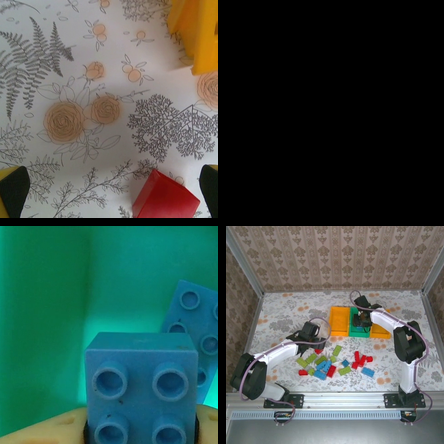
Question: The blue brick at pixel [142, 407] within 4 cm of the fingers' ends? Answer yes or no.
Answer: yes

